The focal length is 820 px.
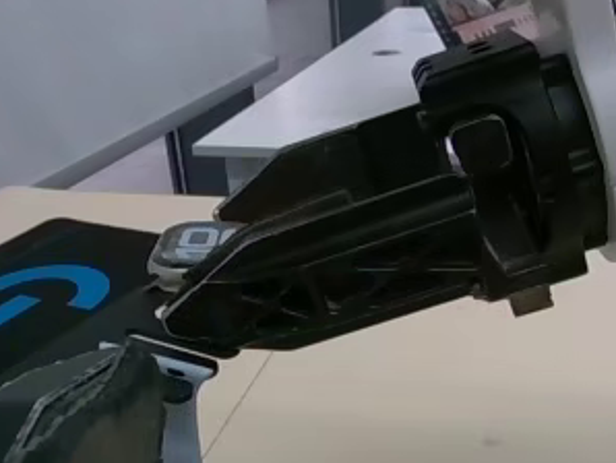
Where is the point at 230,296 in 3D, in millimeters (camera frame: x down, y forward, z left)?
(14, 168, 16)

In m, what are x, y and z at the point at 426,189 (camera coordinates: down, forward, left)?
(-0.009, 0.173, -0.025)

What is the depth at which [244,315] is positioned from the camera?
170 millimetres

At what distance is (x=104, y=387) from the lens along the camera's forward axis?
0.081 metres

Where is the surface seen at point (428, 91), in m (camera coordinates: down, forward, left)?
(-0.029, 0.173, -0.025)

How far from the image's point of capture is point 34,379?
82mm

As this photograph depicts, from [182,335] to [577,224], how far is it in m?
0.089

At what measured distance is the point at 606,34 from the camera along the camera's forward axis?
0.169 meters

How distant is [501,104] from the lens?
172 millimetres

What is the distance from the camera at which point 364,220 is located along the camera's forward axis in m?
0.170

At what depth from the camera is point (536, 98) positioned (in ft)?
0.565

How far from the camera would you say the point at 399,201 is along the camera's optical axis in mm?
171

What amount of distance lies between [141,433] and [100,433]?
0.049 feet

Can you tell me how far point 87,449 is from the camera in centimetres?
7.1
